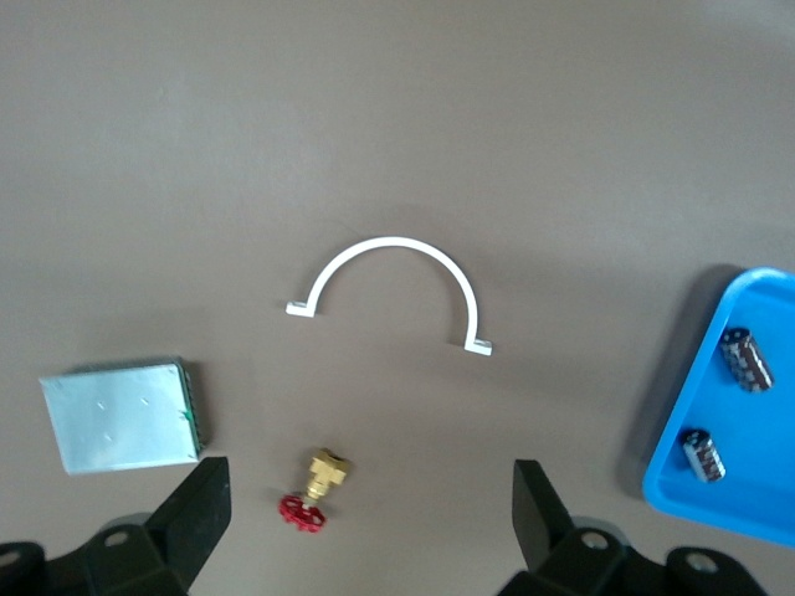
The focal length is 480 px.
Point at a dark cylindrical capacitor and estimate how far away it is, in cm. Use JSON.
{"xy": [743, 356], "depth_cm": 45.8}
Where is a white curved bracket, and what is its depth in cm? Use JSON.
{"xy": [302, 309], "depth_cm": 44.9}
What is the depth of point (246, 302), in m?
0.473
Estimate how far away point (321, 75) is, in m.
0.432
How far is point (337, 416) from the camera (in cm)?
49.8
